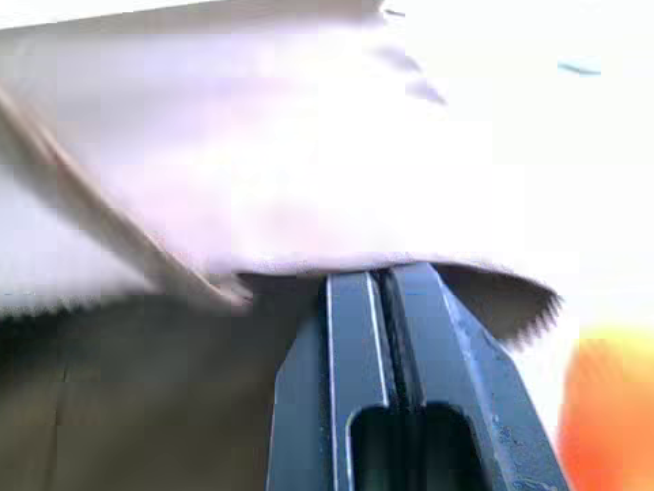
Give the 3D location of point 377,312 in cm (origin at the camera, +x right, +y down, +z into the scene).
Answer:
(0.7, 0.9, 7.6)

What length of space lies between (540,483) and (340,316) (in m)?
0.03

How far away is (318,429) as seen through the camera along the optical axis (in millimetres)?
61

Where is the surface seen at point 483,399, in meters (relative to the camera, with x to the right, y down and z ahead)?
(0.018, 0.018, 0.063)

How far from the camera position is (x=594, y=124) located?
0.33 m

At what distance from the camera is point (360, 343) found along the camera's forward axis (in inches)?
2.75

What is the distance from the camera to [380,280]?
0.08 m

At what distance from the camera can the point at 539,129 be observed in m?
0.32

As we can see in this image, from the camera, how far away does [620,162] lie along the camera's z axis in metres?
0.30

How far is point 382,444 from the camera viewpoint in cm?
6.3

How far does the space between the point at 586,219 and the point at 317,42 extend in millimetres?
160

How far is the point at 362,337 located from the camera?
0.07m

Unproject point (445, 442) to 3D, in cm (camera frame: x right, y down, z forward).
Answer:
(1.4, 2.3, 6.3)

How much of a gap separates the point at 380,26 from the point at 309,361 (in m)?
0.16

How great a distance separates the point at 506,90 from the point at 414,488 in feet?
1.10

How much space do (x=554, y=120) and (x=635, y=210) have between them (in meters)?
0.09

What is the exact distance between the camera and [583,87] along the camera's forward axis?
1.186ft

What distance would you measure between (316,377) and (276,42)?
14.7 centimetres
